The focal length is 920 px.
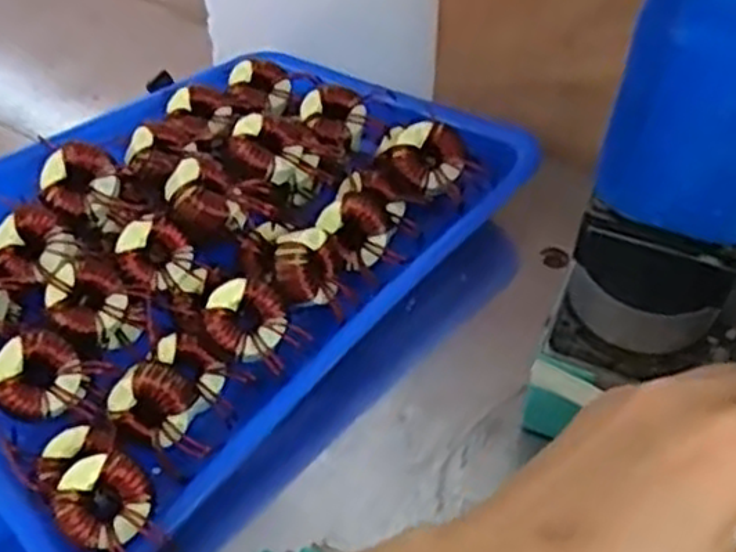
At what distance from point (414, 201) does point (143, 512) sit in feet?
0.75

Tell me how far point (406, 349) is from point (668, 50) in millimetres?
257

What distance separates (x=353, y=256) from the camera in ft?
1.61

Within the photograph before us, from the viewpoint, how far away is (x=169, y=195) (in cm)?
46.2

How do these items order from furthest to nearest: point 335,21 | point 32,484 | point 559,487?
point 335,21
point 32,484
point 559,487

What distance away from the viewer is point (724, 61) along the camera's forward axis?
27.2 centimetres

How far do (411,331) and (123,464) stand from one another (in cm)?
18.0

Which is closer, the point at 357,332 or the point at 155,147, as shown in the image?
the point at 357,332

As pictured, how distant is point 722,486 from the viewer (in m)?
0.25

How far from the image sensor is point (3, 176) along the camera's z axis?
53.3 cm

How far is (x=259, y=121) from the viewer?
19.65 inches

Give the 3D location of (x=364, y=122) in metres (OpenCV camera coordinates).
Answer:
(-0.002, -0.091, 0.549)

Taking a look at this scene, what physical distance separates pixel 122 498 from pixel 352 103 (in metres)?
0.28

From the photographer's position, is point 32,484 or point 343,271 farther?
point 343,271

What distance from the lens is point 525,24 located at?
532 millimetres

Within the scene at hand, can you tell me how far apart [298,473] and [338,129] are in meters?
0.20

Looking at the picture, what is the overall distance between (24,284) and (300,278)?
13.2 centimetres

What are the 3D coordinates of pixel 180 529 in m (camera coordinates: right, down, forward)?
(-0.080, 0.108, 0.390)

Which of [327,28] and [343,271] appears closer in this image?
[343,271]

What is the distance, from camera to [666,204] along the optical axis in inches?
12.39

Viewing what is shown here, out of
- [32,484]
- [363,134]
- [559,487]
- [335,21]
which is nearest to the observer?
[559,487]

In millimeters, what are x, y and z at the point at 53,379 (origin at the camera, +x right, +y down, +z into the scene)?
(-144, 47, 414)

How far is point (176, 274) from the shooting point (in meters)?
0.47
